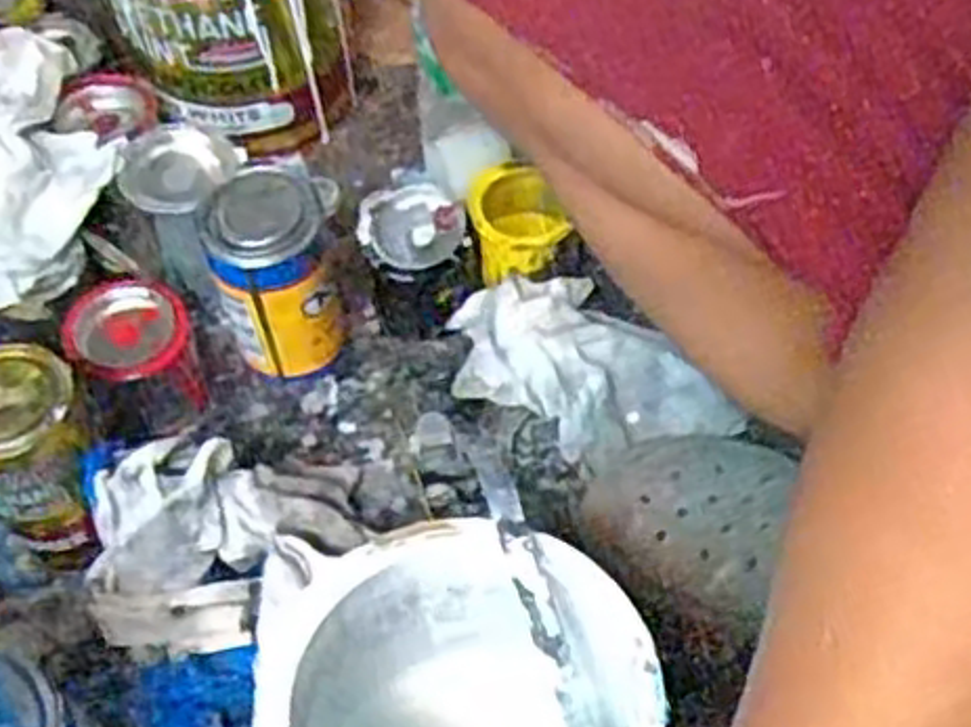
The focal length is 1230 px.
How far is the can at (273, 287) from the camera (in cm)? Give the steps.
Opposite edges: (254, 165), (295, 382)
Actual size ≈ 13.9 cm
Size in the image = √((295 - 254)² + (382 - 165)²) = 221 px
Depth = focal length · actual size / size in the image = 1230 · 13.9 / 221 = 77.4 cm
